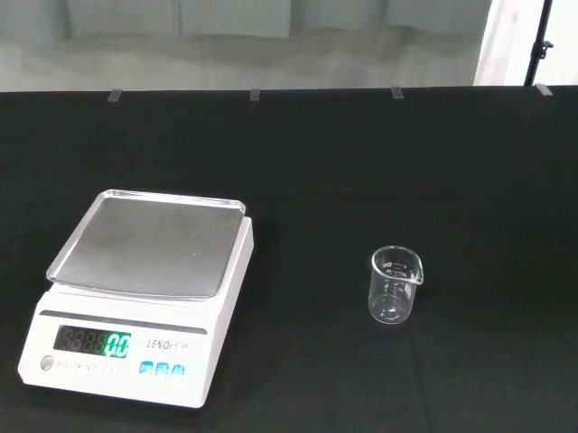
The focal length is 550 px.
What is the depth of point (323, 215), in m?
0.766
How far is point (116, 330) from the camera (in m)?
0.559
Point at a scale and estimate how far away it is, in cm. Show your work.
Location: (140, 298)
Opposite edges: (49, 267), (229, 322)
Size in pixels = sqrt((229 - 49)^2 + (322 - 267)^2) = 188 px
Actual size: about 19.8 cm
Distance = focal length * actual size / size in pixels = 550 * 19.8 / 188 = 57.9 cm
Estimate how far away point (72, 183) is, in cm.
81.7
